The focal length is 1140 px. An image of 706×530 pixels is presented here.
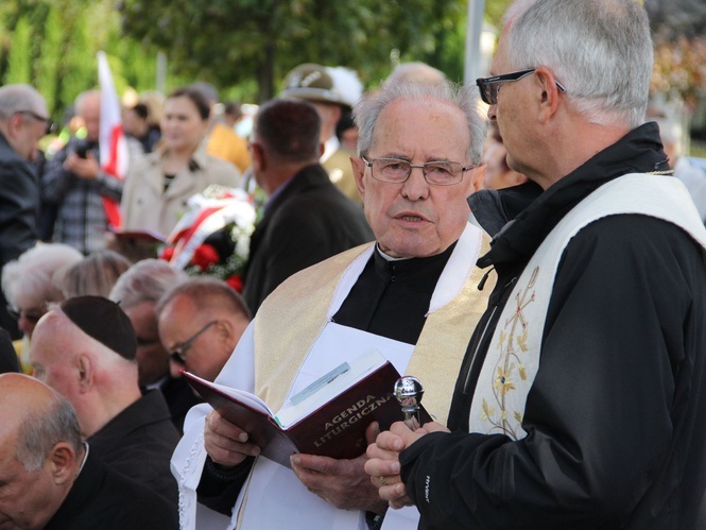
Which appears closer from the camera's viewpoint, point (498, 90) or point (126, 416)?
point (498, 90)

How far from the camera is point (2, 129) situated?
701 centimetres

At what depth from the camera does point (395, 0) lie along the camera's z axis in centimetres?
960

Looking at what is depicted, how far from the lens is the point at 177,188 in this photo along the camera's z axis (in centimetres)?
779

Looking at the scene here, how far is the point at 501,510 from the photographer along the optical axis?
6.35 feet

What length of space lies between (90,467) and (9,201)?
336 centimetres

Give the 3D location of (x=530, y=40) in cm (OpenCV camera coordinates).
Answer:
(34, -43, 219)

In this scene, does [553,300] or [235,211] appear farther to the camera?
[235,211]

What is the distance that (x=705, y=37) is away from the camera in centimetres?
2552

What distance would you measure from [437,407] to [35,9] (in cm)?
2806

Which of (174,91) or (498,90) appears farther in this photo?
(174,91)

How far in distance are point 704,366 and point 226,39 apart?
7983 mm

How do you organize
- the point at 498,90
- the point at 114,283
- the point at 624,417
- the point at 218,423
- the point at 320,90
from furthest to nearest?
the point at 320,90 > the point at 114,283 > the point at 218,423 > the point at 498,90 > the point at 624,417

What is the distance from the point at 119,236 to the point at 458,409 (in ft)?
14.7

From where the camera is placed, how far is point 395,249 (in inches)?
130

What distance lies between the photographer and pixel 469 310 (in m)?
3.21

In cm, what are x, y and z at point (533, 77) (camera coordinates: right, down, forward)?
(34, -36, 217)

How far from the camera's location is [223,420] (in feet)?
10.1

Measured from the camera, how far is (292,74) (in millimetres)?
7917

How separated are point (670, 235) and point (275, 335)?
164 centimetres

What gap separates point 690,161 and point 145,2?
5.46 m

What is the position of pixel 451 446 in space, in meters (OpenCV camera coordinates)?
(0.18, 0.33, 2.06)

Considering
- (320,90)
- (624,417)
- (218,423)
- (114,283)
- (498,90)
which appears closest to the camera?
(624,417)
